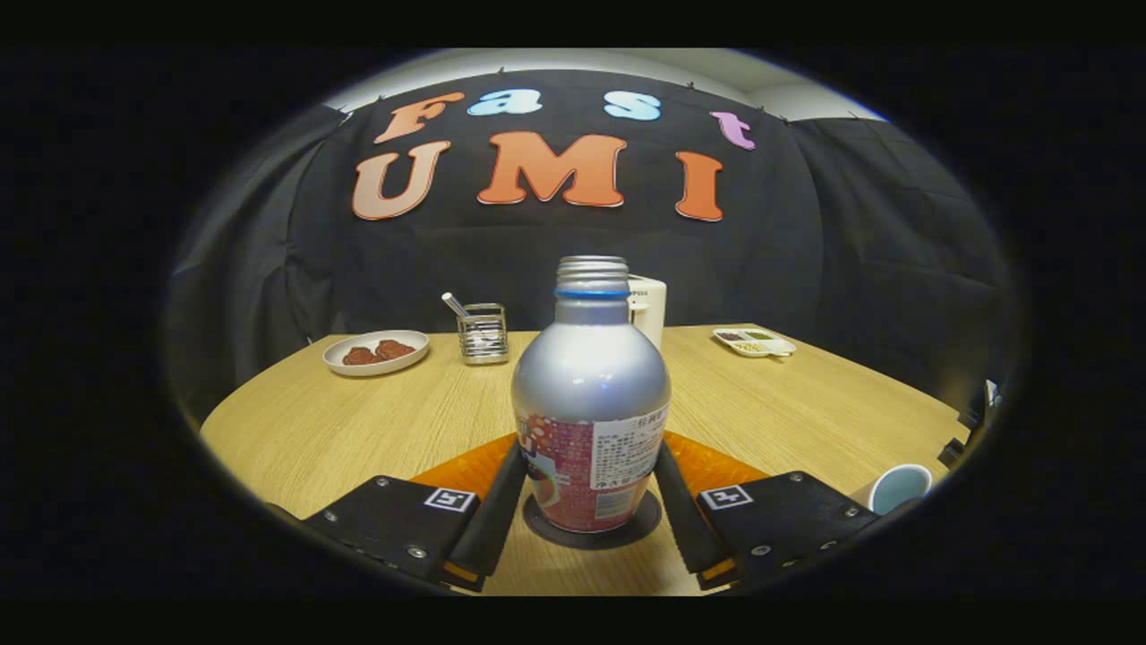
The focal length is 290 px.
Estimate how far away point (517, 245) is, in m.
0.57
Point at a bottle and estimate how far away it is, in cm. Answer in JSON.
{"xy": [591, 373], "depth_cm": 9.6}
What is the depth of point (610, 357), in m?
0.10
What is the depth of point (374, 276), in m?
0.55
